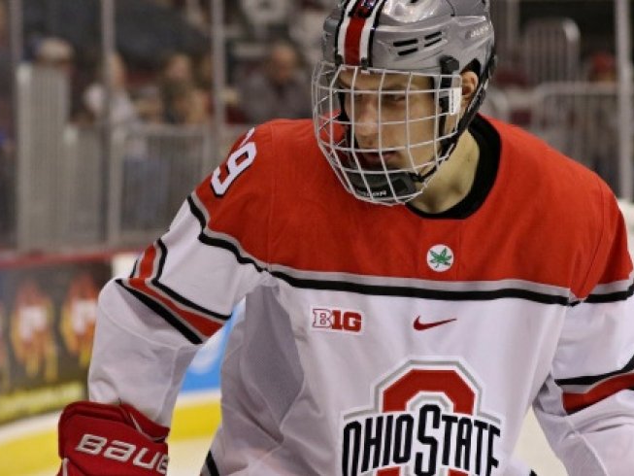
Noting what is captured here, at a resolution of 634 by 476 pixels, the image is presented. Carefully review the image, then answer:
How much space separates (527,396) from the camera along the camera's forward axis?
13.7 feet

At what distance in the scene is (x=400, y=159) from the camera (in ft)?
12.8

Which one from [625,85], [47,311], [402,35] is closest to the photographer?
[402,35]

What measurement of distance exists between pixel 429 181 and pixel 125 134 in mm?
9497

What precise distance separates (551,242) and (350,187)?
33cm

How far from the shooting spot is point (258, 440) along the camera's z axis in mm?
4335

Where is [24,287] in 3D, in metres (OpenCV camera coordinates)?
(-1.09, 0.18, 11.18)

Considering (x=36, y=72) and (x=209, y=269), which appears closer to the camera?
(x=209, y=269)

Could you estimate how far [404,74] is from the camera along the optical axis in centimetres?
392

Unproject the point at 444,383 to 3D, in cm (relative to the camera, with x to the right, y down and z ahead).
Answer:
(17, 20, 405)

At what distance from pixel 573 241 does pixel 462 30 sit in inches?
12.8

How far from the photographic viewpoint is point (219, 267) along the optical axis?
4029mm

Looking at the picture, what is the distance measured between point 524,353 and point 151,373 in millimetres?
512

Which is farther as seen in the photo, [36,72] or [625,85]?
[625,85]

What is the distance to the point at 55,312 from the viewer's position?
38.0 feet

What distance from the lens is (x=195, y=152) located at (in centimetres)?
1429

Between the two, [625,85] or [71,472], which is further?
[625,85]

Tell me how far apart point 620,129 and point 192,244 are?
11015 millimetres

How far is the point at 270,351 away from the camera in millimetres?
4298

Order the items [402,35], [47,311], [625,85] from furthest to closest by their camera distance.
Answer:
[625,85] > [47,311] > [402,35]

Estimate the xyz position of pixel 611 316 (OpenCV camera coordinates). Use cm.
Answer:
(41, 11, 419)

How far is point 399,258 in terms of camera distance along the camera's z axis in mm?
4052

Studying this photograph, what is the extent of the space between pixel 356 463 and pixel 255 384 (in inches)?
11.6
